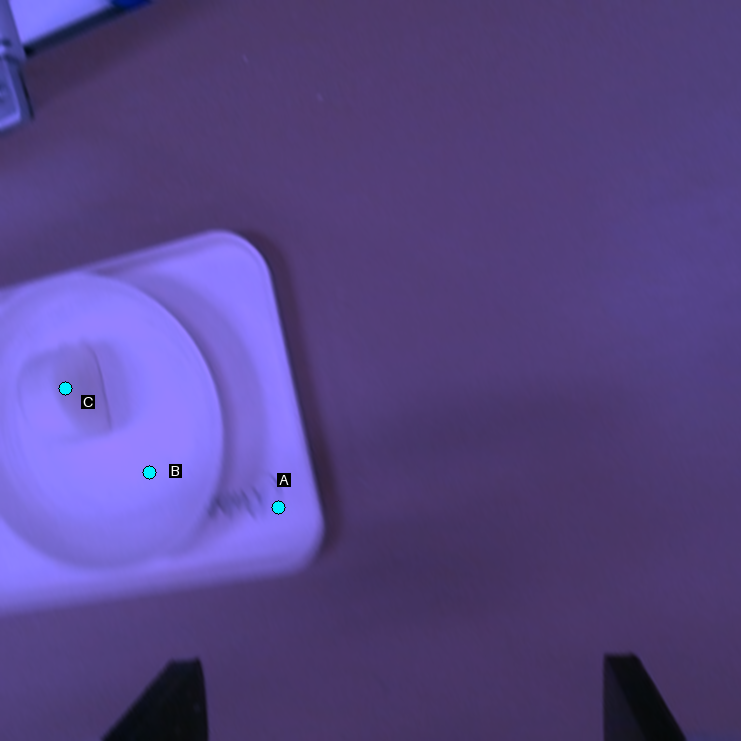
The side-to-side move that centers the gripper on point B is 18.9 cm left.
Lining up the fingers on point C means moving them 24.9 cm left and 4.8 cm up.
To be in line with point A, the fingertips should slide 9.7 cm left.
